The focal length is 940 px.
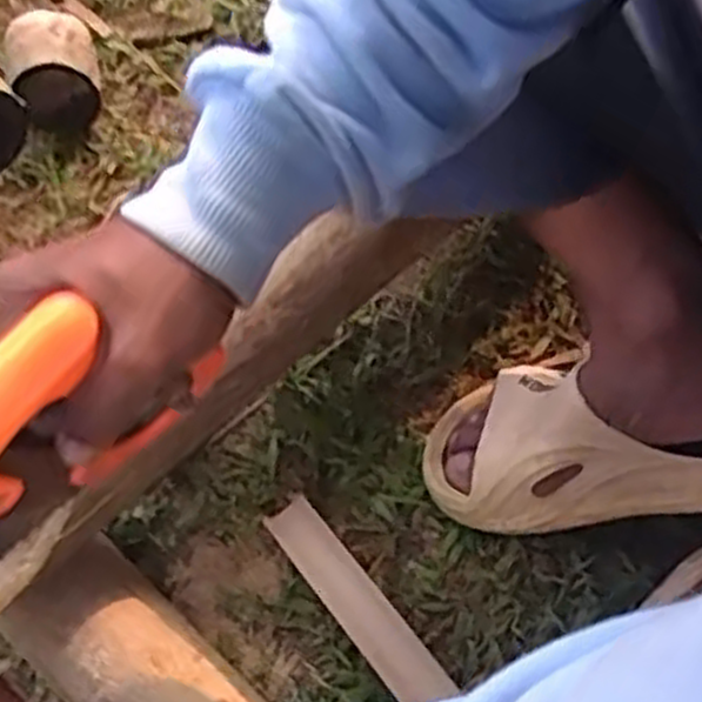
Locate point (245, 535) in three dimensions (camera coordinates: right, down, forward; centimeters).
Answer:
(-7.4, 13.1, 65.2)

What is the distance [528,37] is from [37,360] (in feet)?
0.732

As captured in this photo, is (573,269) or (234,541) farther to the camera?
(234,541)

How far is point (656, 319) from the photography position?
0.532 m

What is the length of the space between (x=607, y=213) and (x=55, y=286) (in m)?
0.321

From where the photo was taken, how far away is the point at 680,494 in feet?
1.872

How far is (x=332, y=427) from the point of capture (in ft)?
2.219

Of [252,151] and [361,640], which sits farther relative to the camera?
[361,640]

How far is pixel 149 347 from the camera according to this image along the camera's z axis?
0.351 meters

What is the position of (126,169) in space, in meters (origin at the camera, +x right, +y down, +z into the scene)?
(-0.175, -0.138, 0.761)

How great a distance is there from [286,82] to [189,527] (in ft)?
1.246

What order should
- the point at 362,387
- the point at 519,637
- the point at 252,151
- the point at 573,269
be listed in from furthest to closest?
the point at 362,387 → the point at 519,637 → the point at 573,269 → the point at 252,151

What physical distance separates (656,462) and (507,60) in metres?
0.288

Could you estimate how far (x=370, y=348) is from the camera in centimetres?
70.5

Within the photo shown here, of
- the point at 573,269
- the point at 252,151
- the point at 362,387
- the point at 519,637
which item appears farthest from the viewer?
the point at 362,387

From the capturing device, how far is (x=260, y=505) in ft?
2.166

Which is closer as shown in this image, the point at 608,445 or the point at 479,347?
the point at 608,445

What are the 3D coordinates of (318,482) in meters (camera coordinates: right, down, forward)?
(-0.023, 0.095, 0.662)

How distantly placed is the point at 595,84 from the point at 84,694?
449 millimetres

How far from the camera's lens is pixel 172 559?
650mm

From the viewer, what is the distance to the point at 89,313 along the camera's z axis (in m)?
0.349

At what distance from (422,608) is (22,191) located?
1.453 ft

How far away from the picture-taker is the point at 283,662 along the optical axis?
2.033 feet
